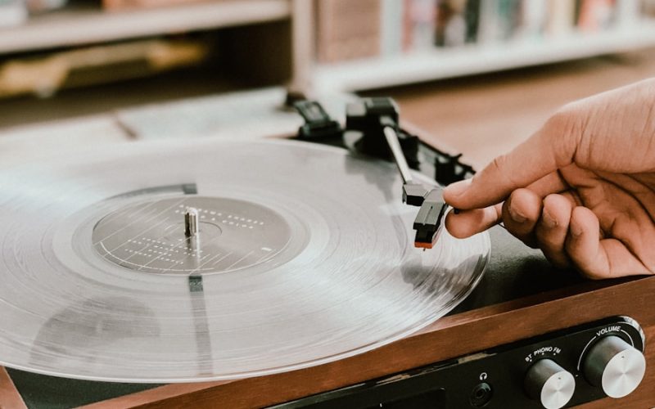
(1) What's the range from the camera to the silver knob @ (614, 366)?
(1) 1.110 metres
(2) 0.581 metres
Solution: (2)
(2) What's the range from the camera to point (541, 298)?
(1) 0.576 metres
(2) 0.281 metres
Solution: (1)
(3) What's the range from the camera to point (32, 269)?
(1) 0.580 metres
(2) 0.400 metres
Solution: (1)
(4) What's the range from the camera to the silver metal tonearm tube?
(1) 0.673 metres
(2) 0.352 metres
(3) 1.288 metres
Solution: (1)
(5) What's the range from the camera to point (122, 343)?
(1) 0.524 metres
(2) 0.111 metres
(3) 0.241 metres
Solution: (1)
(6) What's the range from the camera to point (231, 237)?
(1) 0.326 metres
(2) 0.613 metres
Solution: (2)
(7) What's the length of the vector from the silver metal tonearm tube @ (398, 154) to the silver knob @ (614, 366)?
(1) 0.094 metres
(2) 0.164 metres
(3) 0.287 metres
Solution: (2)
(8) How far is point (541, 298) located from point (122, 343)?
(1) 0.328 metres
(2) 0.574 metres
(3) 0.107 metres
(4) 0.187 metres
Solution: (4)
